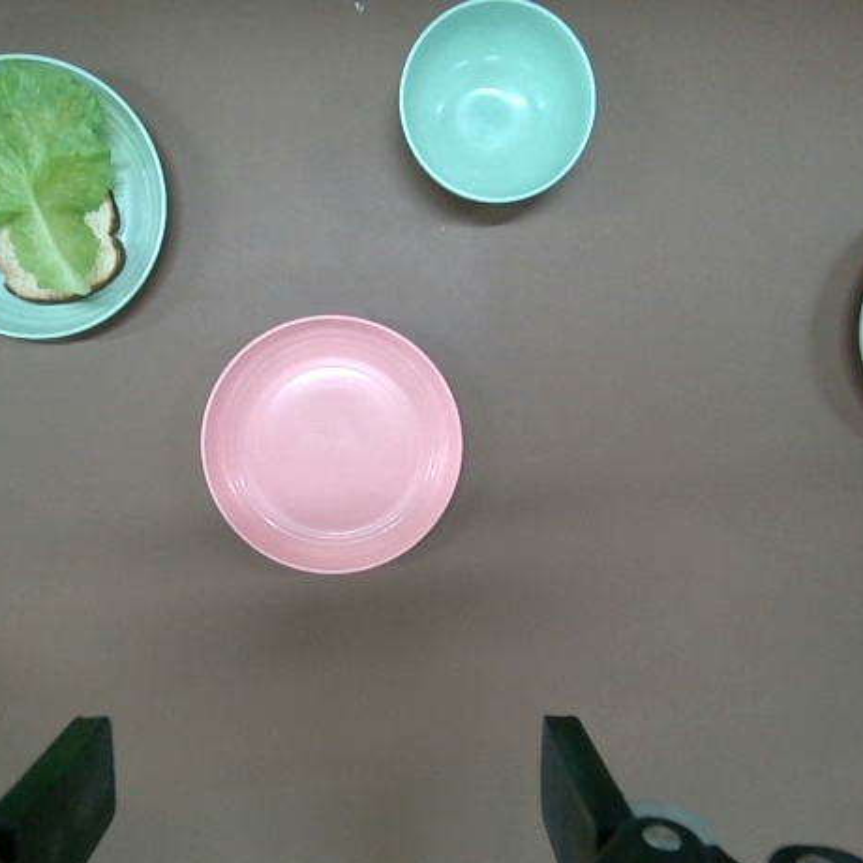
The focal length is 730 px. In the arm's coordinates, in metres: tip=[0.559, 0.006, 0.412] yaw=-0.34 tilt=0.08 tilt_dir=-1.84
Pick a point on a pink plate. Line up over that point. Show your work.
Pink plate: at (329, 421)
Spot straight below the gripper: (359, 450)
Gap right in the picture ≈ -0.023 m
Gap up in the picture ≈ 0.024 m
Picture right, in the arm's axes = (cos(yaw), sin(yaw)) = (cos(-0.34), sin(-0.34)) = (0.943, -0.333)
Picture up, in the arm's axes = (-sin(yaw), cos(yaw)) = (0.333, 0.943)
Move = gap right · picture right + gap up · picture up = -0.023 · (0.943, -0.333) + 0.024 · (0.333, 0.943) = (-0.014, 0.030) m
Goal = tip + move = (0.559, 0.006) + (-0.014, 0.030) = (0.545, 0.036) m
Distance to move = √((-0.014)² + 0.030²) = 0.033 m
Already lined up (within 0.02 m)? 0.033 ≥ 0.02, so no
